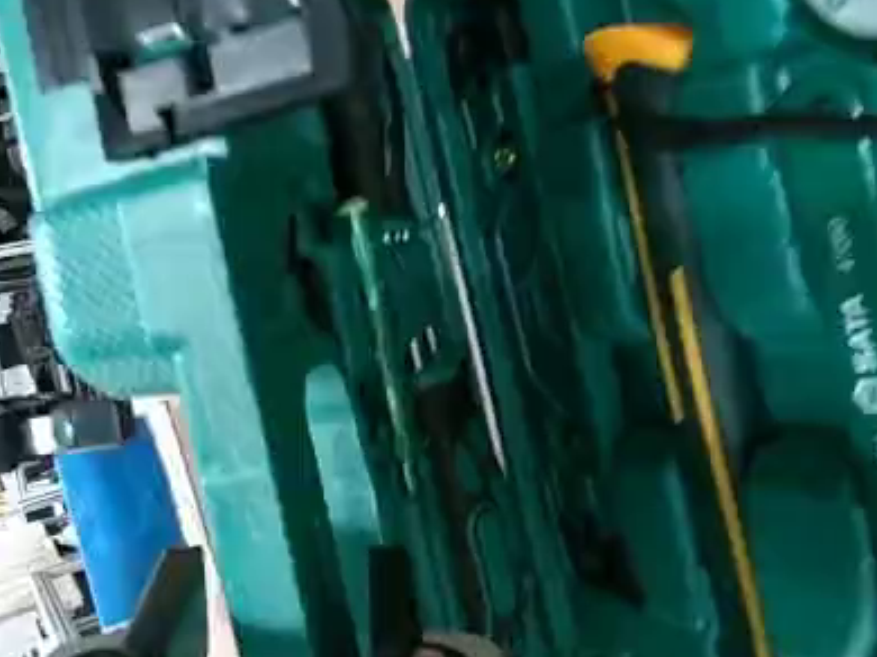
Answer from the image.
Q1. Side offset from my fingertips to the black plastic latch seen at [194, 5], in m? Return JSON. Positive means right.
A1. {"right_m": -0.011}

